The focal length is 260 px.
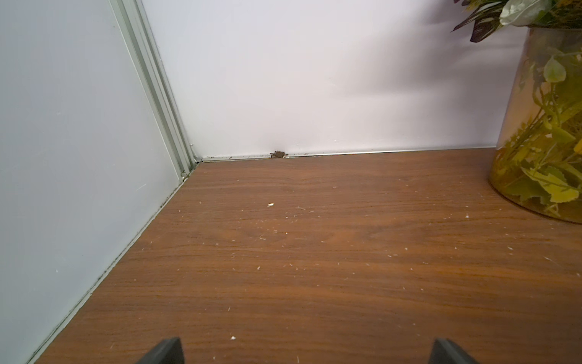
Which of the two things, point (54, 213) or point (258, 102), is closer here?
point (54, 213)

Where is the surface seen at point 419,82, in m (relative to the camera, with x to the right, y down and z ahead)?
(0.210, -0.150, 0.421)

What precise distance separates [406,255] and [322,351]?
12.5cm

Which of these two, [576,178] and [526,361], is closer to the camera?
[526,361]

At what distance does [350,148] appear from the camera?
1.613 ft

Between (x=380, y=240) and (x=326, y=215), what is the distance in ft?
0.245

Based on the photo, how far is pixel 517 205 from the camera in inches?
11.68

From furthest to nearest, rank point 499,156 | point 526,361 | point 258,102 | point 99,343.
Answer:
point 258,102
point 499,156
point 99,343
point 526,361

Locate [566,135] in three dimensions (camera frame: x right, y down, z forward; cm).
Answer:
(27.6, -4.4, 25.1)

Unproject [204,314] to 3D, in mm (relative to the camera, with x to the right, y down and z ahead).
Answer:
(-78, 113, 230)

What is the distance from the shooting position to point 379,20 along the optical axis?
1.277ft

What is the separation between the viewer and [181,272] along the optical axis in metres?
0.279

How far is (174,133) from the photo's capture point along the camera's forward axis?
0.490 meters

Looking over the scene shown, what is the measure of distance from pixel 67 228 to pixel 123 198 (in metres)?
0.085

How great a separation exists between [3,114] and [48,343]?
212mm

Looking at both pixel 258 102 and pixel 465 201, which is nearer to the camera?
pixel 465 201

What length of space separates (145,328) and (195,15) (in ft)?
1.366

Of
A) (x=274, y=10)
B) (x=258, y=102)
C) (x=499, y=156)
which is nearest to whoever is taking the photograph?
(x=499, y=156)

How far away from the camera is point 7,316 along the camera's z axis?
0.242m

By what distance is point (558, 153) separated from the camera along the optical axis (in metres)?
0.259

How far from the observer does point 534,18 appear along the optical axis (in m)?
0.242

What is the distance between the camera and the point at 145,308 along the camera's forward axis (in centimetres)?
24.5

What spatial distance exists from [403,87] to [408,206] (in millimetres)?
210
